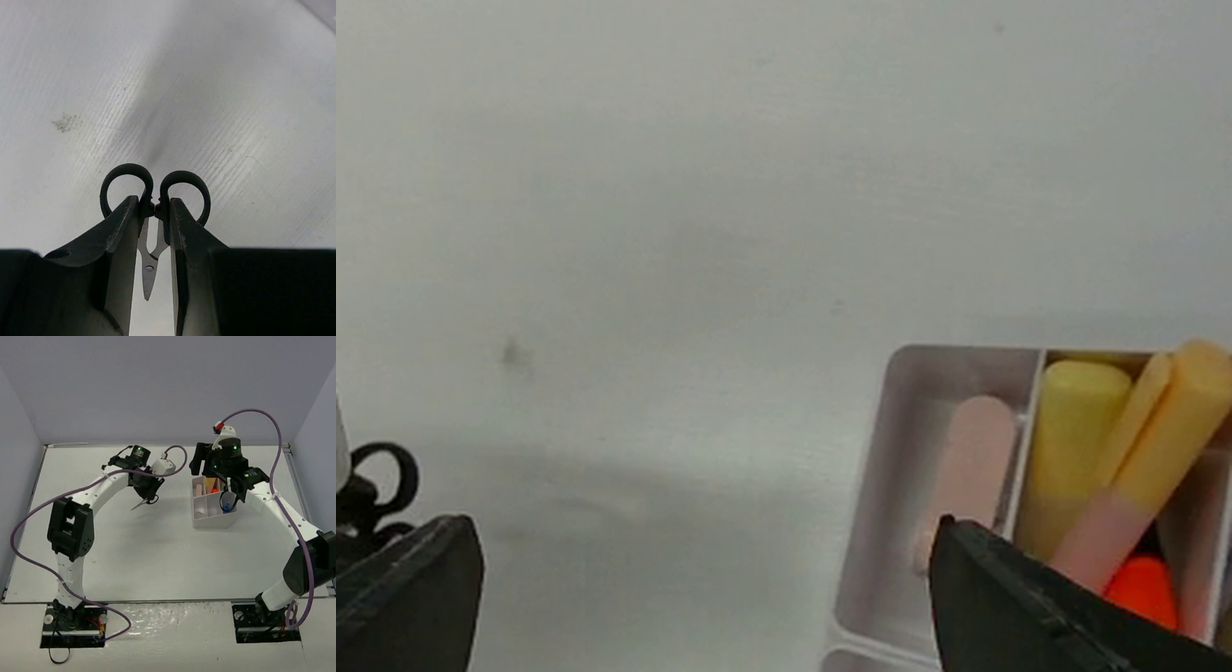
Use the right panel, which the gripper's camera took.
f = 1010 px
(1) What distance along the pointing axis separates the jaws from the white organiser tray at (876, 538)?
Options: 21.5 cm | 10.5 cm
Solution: 10.5 cm
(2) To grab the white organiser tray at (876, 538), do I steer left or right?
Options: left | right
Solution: right
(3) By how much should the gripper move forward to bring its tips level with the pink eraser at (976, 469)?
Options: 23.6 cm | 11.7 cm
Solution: 11.7 cm
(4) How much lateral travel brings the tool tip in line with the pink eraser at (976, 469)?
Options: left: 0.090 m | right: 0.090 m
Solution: right: 0.090 m
